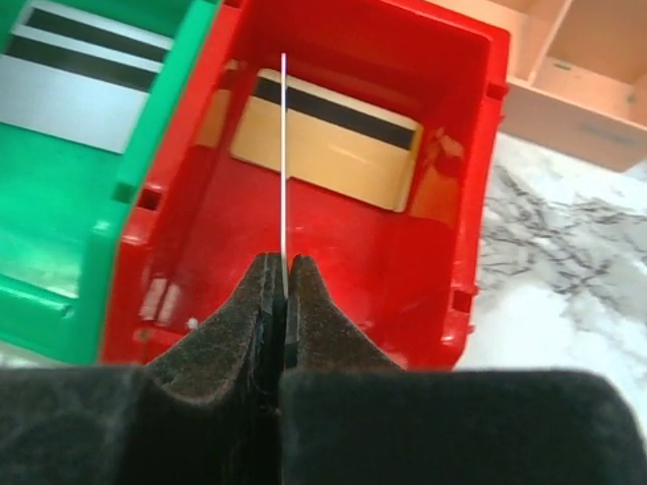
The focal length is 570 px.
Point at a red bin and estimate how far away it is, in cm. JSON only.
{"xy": [394, 60], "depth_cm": 26.9}
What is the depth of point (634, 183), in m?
0.322
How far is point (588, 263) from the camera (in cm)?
30.0
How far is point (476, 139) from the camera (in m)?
0.223
